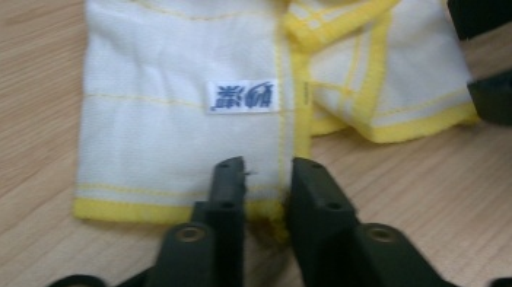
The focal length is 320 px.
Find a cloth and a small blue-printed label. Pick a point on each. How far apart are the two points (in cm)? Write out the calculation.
Cloth: pixel (169, 124), depth ≈ 11.7 cm
Small blue-printed label: pixel (242, 95), depth ≈ 12.0 cm
Gap in the image plane ≈ 2.9 cm
Depth gap = 12.0 − 11.7 = 0.3 cm
Straight-line distance = √(gap in the image plane² + depth gap²) = √(2.9² + 0.3²) = 2.9 cm
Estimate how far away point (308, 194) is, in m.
0.078
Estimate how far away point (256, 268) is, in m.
0.103
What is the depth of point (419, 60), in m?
0.131
